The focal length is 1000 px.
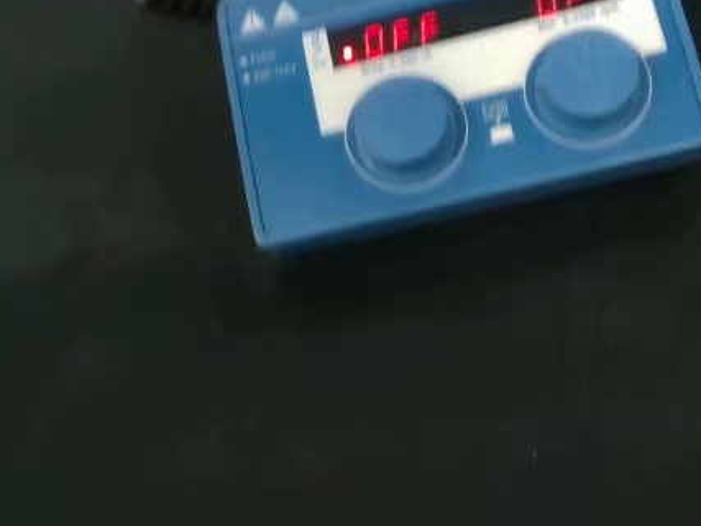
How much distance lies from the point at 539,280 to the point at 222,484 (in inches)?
5.00

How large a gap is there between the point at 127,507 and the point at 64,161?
152 mm

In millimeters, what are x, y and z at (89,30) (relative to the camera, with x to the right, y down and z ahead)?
(-116, -104, 455)

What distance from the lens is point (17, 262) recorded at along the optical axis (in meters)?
0.399

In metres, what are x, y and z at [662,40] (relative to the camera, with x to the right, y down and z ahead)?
(0.108, -0.078, 0.342)

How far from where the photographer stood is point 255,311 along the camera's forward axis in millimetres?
366

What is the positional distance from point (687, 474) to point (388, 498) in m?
0.092

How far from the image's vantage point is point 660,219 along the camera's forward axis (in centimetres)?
35.0

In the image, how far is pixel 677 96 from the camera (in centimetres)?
33.6

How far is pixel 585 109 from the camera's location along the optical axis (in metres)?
0.331

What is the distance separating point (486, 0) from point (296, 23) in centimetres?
7.1

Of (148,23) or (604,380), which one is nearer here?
(604,380)

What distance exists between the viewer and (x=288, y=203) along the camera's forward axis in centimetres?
35.6

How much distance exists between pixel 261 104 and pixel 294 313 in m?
0.077

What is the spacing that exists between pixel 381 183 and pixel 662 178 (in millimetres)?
103

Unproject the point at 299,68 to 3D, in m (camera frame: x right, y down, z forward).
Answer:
(-0.019, -0.072, 0.368)

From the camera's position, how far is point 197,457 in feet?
1.112

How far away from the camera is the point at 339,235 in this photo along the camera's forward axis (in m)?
0.354

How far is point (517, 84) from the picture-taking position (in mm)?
349
